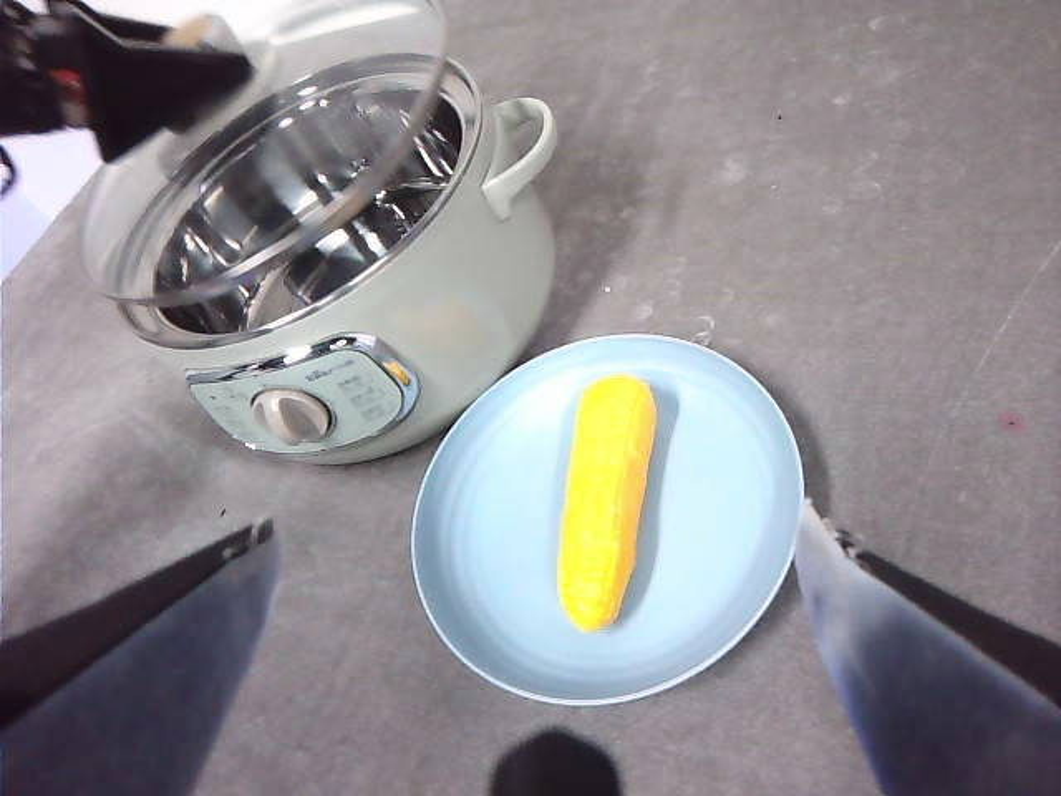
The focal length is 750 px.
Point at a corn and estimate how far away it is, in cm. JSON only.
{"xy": [617, 407], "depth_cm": 37.5}
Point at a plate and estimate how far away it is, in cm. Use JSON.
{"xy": [723, 496], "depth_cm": 36.6}
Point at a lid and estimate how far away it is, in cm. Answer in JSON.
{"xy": [216, 199], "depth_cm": 49.1}
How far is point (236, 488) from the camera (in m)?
0.495
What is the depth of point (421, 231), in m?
0.361
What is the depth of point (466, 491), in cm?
41.5
